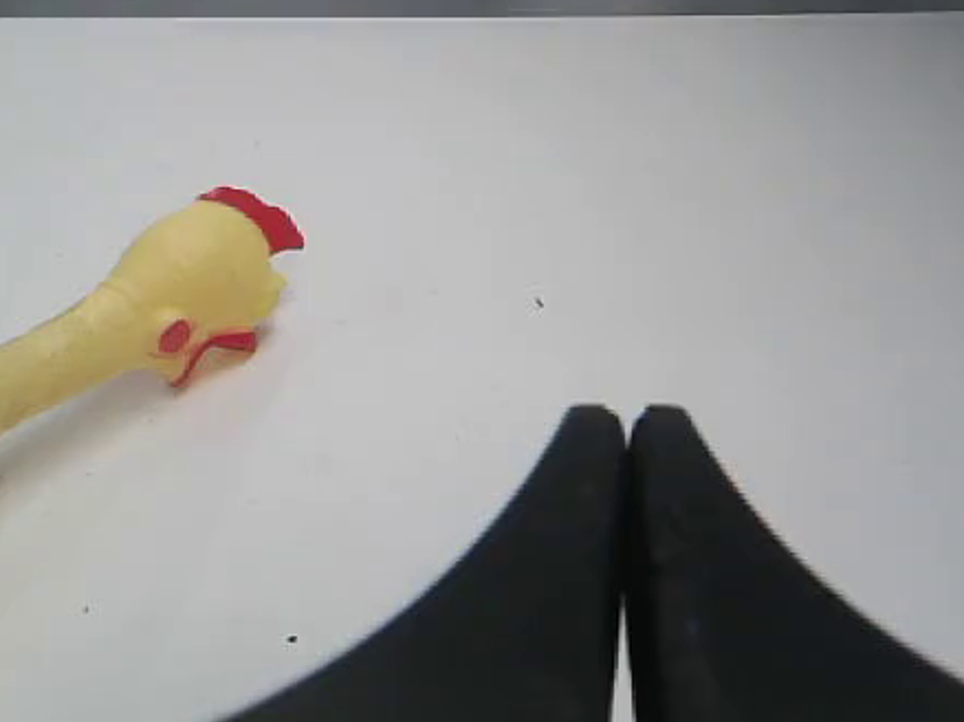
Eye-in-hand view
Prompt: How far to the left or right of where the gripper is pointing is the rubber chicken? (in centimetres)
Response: 14.2 cm to the left or so.

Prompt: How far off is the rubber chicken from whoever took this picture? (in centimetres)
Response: I'd estimate 37.6 cm.

